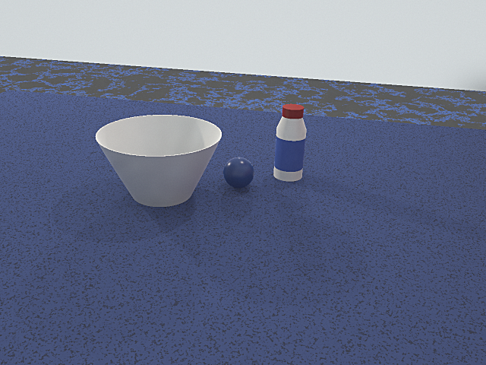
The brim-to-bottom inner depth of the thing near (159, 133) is 81 mm.
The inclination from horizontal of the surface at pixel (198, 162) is 66°.
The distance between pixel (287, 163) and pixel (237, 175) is 83 mm.
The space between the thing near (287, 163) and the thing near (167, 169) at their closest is 91 mm.
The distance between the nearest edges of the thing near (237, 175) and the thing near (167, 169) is 30 mm.
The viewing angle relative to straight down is 65°.
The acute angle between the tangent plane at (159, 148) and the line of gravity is 25°.
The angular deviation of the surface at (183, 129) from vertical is 24°.
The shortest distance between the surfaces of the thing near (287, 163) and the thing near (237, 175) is 43 mm.
